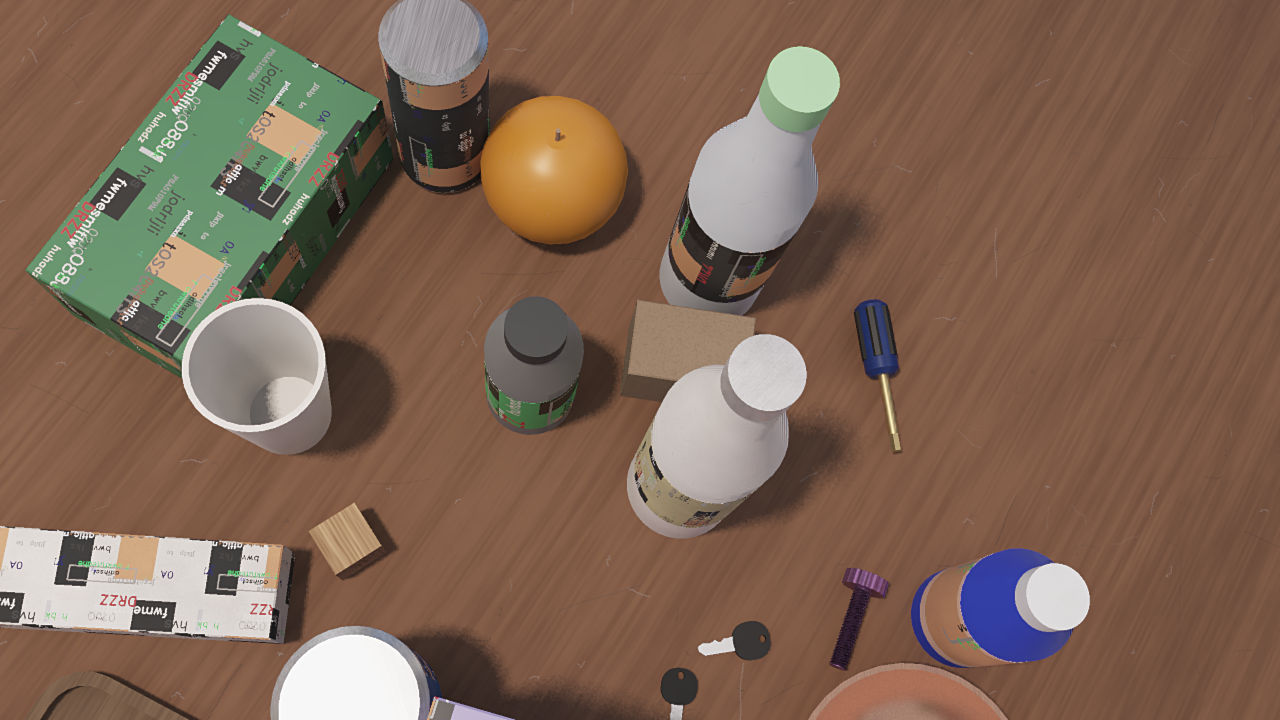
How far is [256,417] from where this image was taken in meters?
0.653

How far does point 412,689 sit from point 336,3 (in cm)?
43.0

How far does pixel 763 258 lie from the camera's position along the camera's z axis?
1.977 ft

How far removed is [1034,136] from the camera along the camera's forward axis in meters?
0.761

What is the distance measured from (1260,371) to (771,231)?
0.362 m

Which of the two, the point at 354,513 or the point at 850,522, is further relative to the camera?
the point at 850,522

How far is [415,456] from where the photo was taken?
660mm

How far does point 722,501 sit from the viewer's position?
1.803ft

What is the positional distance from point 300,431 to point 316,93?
18.1 centimetres

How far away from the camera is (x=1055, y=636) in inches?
22.27

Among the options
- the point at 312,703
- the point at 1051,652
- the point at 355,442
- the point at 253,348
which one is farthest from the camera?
the point at 355,442

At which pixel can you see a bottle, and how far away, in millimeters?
(716, 438), 500 millimeters

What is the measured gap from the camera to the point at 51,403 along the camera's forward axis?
0.647 m

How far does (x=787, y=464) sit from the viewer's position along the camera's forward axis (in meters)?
0.682

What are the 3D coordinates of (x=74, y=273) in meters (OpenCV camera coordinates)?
(-0.280, -0.043, 0.595)

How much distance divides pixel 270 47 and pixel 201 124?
0.056m

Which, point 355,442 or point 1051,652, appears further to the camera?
point 355,442

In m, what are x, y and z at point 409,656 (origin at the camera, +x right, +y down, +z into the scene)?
(-0.099, 0.127, 0.515)
